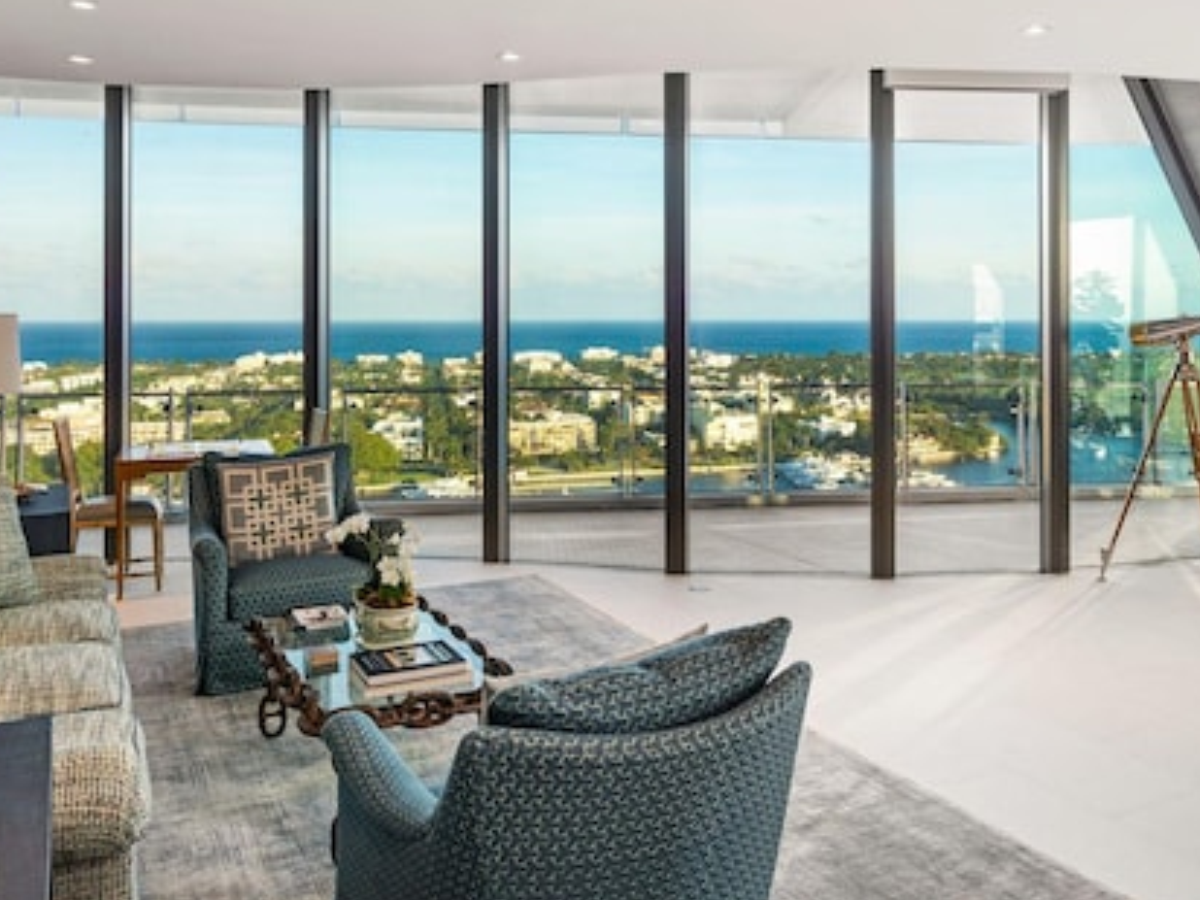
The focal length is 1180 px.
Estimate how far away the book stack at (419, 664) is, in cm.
345.1
